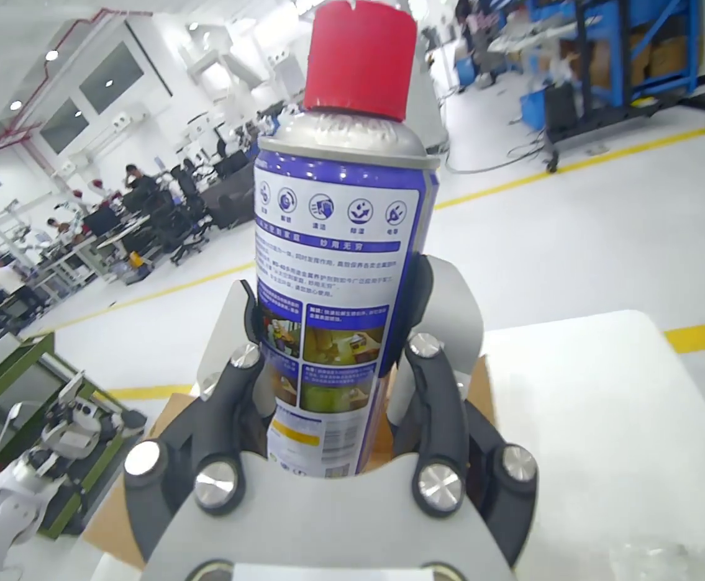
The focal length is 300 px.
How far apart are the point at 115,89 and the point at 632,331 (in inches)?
302.88

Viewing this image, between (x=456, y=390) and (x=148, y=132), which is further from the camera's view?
(x=148, y=132)

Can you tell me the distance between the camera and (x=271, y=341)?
0.342 feet

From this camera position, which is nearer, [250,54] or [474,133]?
[474,133]

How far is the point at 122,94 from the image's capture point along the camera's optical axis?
499.5cm

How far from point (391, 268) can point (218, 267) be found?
3.712 m

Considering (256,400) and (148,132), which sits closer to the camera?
(256,400)

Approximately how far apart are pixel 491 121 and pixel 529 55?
0.992 m

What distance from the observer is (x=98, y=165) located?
5329 millimetres

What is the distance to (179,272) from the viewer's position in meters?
3.917

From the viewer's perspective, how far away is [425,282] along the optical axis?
0.319 feet

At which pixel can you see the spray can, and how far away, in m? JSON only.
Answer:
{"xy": [339, 265], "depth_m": 0.086}

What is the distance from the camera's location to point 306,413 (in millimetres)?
111

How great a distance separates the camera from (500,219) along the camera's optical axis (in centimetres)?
189.3

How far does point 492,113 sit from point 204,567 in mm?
4367

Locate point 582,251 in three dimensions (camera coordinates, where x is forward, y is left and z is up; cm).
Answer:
(142.4, -112.9, 19.3)

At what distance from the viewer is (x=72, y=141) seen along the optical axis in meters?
5.240

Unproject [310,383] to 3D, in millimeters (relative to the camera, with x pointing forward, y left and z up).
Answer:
(105, 15, -33)
